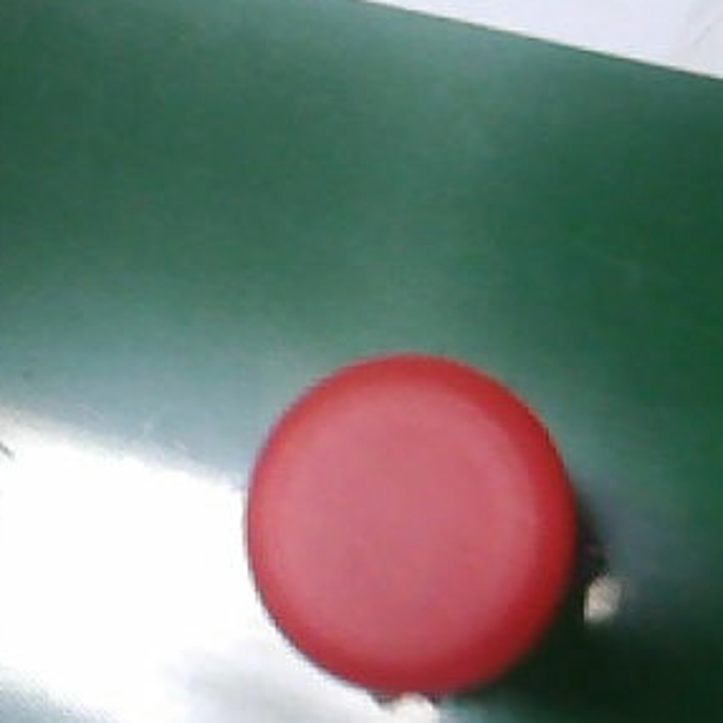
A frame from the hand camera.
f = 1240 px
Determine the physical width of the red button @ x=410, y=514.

3.4 cm or so.

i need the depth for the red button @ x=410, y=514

12.7 cm from the camera.

